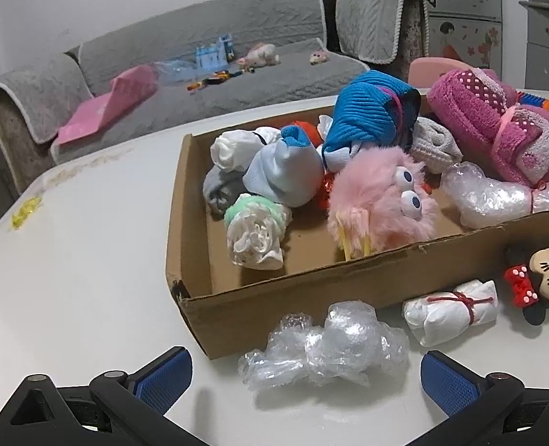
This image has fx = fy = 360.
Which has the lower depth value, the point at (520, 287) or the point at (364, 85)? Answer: The point at (520, 287)
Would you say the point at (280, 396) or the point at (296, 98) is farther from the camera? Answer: The point at (296, 98)
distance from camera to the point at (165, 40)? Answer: 145 centimetres
